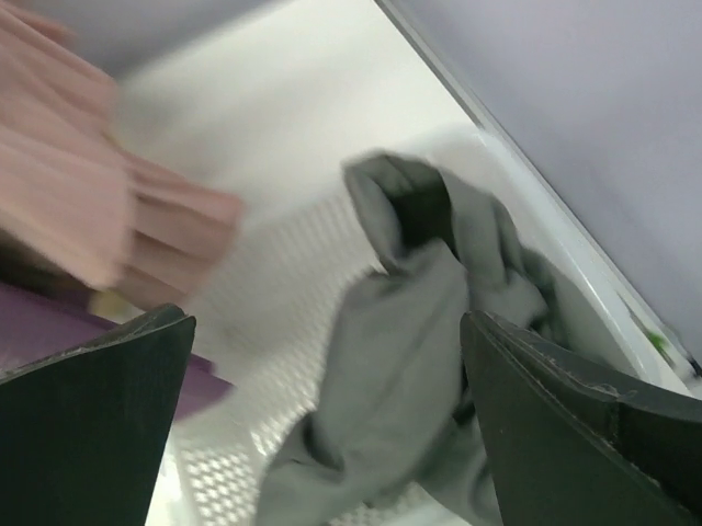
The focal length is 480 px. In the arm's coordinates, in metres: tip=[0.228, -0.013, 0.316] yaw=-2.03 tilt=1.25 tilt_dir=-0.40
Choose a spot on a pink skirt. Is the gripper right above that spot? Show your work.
Pink skirt: pixel (2, 164)
Spot straight below the gripper: (373, 385)
Offset right in the picture: about -0.131 m
Offset up in the picture: about 0.067 m
Picture right, in the arm's axes = (cos(yaw), sin(yaw)) = (cos(-2.03), sin(-2.03)) = (-0.443, -0.896)
Picture up, in the arm's axes = (-sin(yaw), cos(yaw)) = (0.896, -0.443)
Move = offset right * picture right + offset up * picture up = -0.131 * (-0.443, -0.896) + 0.067 * (0.896, -0.443) = (0.118, 0.088) m
Target = tip + move = (0.228, -0.013) + (0.118, 0.088) = (0.346, 0.075) m
Length of the move = sqrt(0.118^2 + 0.088^2) = 0.147 m
Lined up (within 0.02 m)? 0.147 >= 0.02, so no
